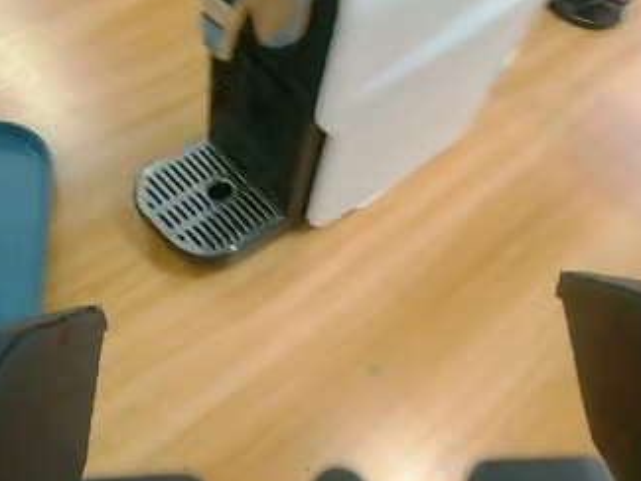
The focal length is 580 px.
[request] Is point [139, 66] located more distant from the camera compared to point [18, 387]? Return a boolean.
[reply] True
